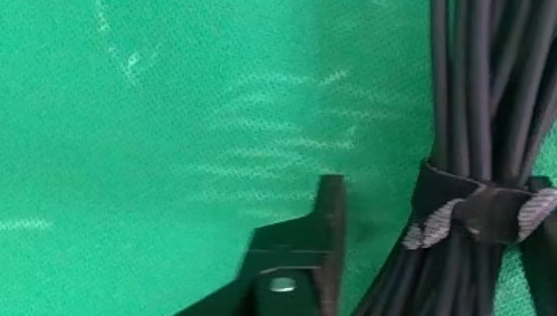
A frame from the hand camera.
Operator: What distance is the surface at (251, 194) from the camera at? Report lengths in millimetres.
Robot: Around 179 mm.
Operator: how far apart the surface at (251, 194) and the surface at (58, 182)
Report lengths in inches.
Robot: Around 2.1 in.
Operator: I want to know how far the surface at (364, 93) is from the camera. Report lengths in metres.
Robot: Around 0.167 m.
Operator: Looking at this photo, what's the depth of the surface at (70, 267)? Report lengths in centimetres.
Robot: Around 19.6 cm.
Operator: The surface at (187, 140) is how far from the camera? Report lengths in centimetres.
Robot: Around 18.1 cm.
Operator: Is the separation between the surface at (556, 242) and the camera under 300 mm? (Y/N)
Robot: Y.
